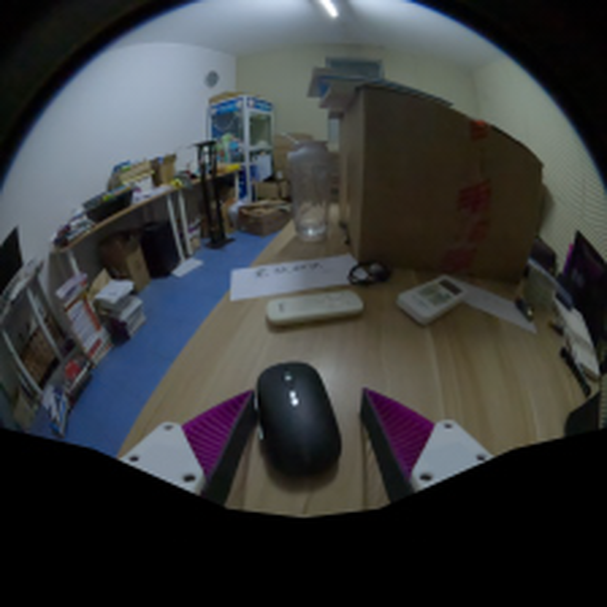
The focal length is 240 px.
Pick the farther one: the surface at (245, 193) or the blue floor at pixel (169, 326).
surface at (245, 193)

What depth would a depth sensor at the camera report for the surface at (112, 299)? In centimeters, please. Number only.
104.7

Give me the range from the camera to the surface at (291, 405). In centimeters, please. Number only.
15.3

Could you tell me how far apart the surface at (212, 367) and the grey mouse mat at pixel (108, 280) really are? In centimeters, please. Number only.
No grey mouse mat visible.

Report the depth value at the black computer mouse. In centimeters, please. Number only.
14.4

